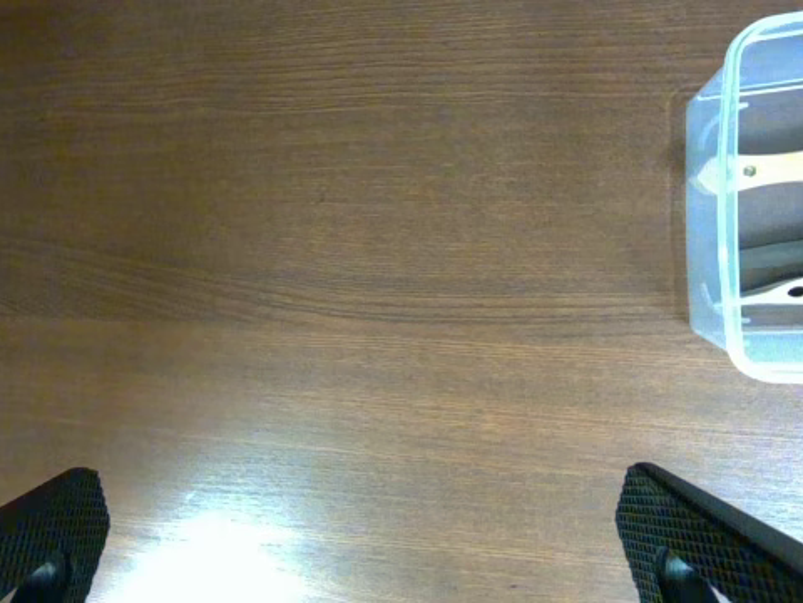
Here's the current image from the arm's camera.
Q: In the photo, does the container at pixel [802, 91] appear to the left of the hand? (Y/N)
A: N
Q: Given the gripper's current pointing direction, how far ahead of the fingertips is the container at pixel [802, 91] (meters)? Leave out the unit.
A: 0.305
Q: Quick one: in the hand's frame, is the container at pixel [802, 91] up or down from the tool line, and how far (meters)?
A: up: 0.043
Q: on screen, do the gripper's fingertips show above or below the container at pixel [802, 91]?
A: below
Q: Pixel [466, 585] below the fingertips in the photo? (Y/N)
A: Y
